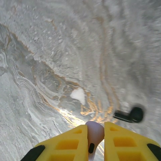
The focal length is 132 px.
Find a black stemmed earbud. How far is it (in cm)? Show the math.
Pixel: (130, 115)
Edge pixels: (113, 114), (144, 114)
Size in pixels = 144 - 113 = 31 px
Physical size ≈ 3.2 cm
Depth = focal length * physical size / size in pixels = 132 * 3.2 / 31 = 13.6 cm
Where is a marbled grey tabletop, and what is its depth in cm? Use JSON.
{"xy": [36, 67], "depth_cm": 17.9}
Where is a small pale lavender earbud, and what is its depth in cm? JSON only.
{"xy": [94, 134], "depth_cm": 8.9}
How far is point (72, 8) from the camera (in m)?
0.156
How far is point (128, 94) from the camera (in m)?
0.143
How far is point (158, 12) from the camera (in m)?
0.128
